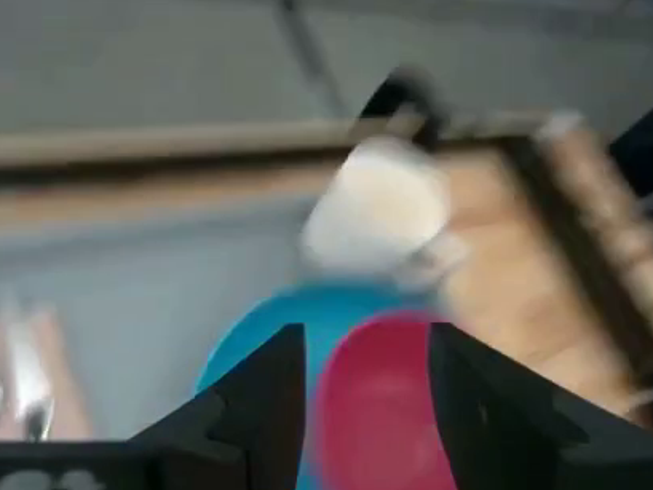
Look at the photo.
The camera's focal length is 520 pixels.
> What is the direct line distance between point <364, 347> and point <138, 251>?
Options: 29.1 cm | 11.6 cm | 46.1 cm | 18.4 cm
18.4 cm
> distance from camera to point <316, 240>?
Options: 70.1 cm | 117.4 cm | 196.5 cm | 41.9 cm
41.9 cm
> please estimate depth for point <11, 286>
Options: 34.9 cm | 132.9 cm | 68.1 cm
34.9 cm
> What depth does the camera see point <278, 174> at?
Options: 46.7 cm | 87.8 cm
46.7 cm
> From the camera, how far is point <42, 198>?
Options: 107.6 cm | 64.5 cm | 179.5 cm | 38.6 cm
38.6 cm
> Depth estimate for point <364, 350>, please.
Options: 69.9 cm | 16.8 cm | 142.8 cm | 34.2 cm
34.2 cm
